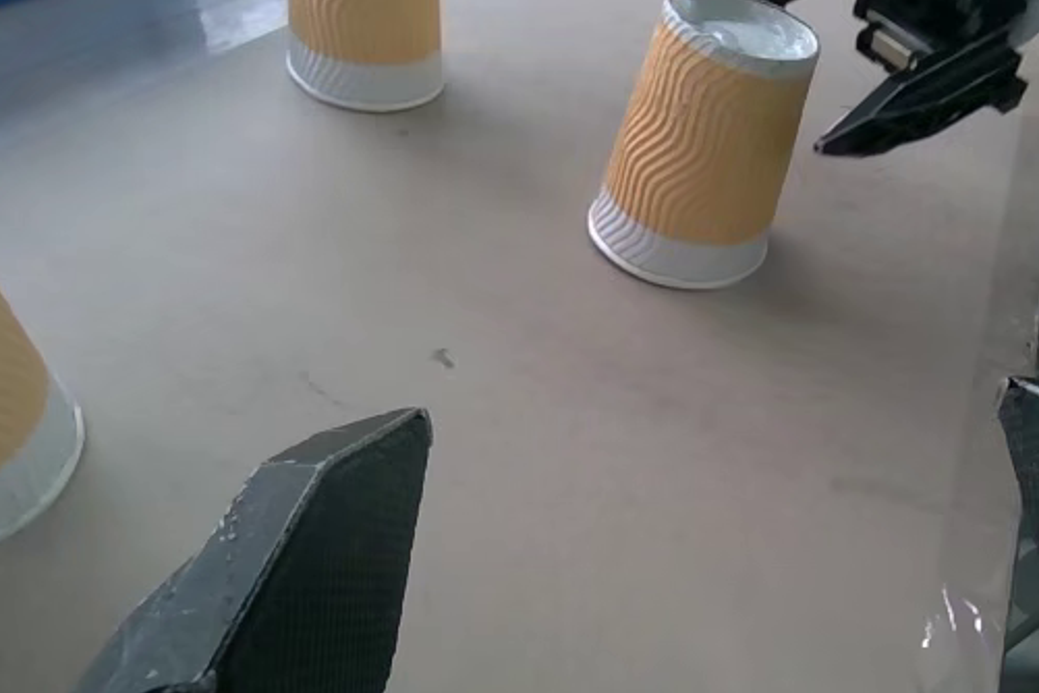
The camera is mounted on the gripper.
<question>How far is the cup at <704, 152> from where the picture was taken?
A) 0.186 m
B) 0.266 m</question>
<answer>B</answer>
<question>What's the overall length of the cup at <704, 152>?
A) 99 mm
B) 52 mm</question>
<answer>A</answer>
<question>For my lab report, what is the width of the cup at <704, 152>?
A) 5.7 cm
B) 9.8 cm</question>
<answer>A</answer>
